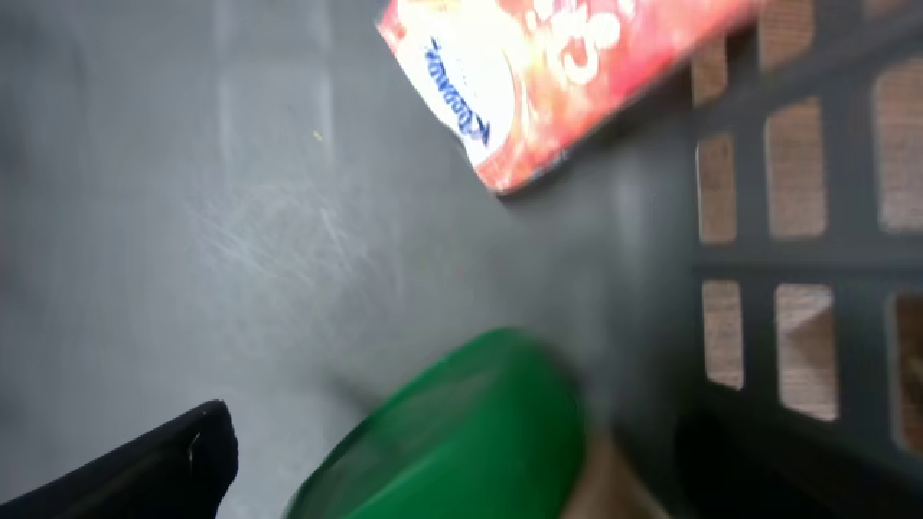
am i left of the red tissue pack at (524, 67)
Yes or no?
=> Yes.
Would the hand remain short of the red tissue pack at (524, 67) following a 10 centimetres forward move along its axis? Yes or no?
=> No.
For the tool to point directly at the red tissue pack at (524, 67), does it move up or down in the camera picture? Tell me briefly.
=> Up, in the image.
